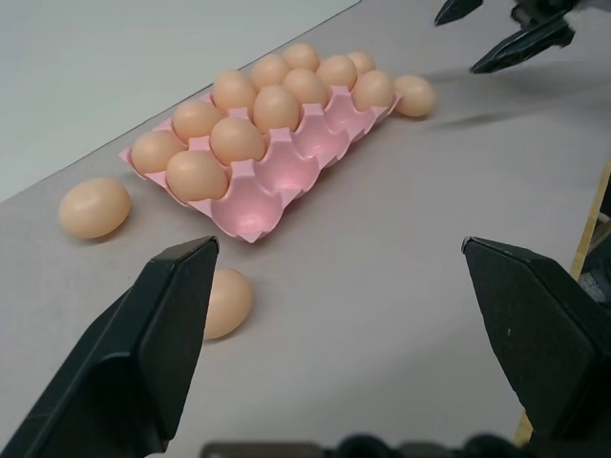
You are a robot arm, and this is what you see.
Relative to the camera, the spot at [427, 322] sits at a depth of 24 centimeters.
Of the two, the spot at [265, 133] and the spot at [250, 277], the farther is the spot at [265, 133].
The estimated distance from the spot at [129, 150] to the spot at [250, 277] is 14 centimeters.
